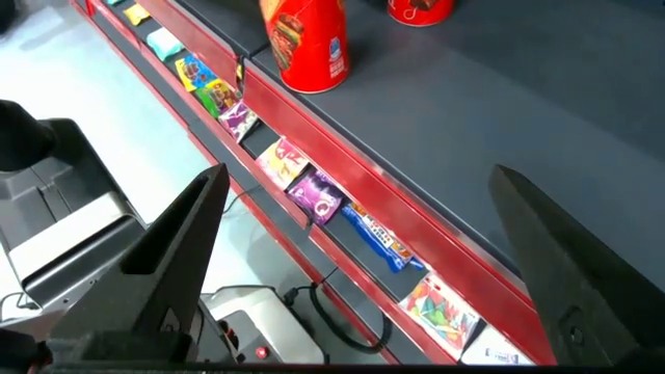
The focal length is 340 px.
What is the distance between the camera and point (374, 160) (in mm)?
270

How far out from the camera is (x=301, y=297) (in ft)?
3.45

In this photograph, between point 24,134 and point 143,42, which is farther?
point 143,42

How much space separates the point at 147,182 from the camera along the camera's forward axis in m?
1.38

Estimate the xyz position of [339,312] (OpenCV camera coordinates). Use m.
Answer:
(0.028, 0.368, 1.025)

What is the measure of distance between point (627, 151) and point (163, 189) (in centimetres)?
140.9

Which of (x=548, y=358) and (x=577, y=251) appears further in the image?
(x=548, y=358)

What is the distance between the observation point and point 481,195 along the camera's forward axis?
0.794 feet

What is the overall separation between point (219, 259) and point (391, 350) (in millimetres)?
650

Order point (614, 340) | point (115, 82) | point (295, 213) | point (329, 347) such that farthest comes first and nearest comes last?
point (115, 82) → point (329, 347) → point (295, 213) → point (614, 340)

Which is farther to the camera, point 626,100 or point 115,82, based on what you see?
point 115,82

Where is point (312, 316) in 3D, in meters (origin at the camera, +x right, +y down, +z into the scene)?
(-0.052, 0.379, 1.021)

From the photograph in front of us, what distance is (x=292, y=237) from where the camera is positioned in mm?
1098

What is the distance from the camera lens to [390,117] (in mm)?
285

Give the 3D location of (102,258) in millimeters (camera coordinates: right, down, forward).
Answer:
(-295, 89, 443)

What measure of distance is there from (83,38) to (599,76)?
89.01 inches

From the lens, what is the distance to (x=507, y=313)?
0.727 ft

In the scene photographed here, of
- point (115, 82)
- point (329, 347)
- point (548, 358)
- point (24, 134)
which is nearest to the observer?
point (548, 358)

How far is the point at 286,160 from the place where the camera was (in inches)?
29.77

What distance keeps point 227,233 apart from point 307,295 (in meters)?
0.39

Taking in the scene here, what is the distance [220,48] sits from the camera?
363mm

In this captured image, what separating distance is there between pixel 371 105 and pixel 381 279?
0.41 m

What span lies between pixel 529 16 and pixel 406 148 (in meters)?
0.20
